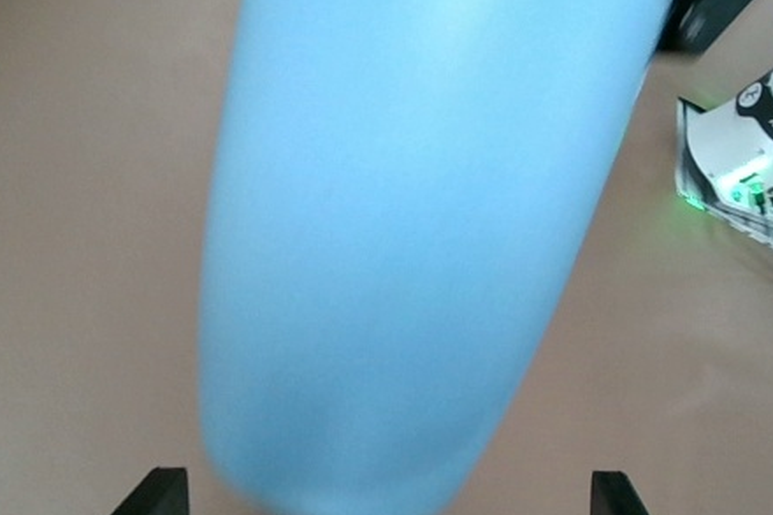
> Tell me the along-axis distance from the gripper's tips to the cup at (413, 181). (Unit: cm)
Along the gripper's pointing direction, the cup at (413, 181) lies ahead of the fingertips by 1.1 cm.
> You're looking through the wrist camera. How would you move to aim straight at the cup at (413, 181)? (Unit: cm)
Centering the claw on the cup at (413, 181) means moving it 0.5 cm to the right and 7.2 cm up.
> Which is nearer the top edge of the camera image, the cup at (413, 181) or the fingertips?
The cup at (413, 181) is closer to the top edge than the fingertips.
